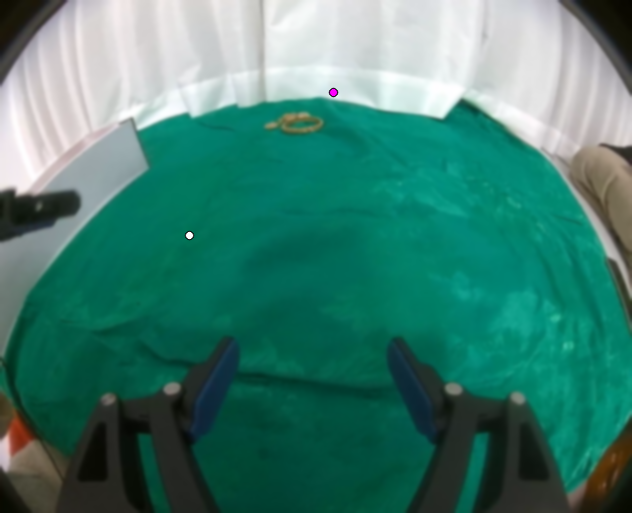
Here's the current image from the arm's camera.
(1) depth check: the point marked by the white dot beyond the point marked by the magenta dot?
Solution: no
